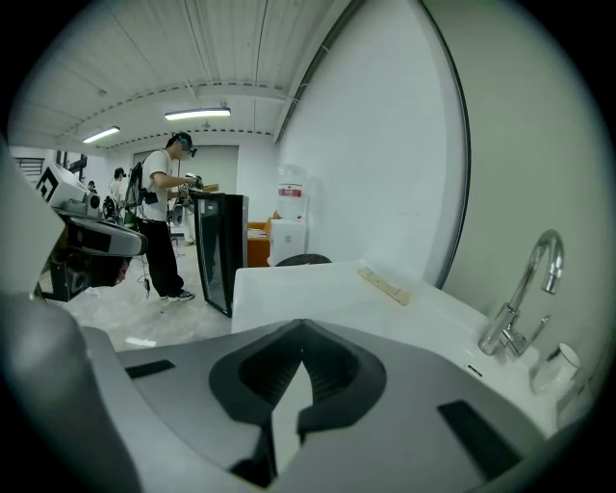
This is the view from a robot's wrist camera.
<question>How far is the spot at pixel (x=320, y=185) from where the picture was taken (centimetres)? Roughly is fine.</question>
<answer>105</answer>
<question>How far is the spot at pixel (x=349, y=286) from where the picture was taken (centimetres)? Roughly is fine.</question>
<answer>43</answer>
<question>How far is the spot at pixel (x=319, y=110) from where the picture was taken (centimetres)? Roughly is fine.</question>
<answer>102</answer>
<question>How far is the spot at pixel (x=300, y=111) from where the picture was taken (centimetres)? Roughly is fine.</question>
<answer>150</answer>
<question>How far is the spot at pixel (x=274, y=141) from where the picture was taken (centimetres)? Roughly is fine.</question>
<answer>300</answer>
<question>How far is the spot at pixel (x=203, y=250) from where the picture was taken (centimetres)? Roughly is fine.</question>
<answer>106</answer>
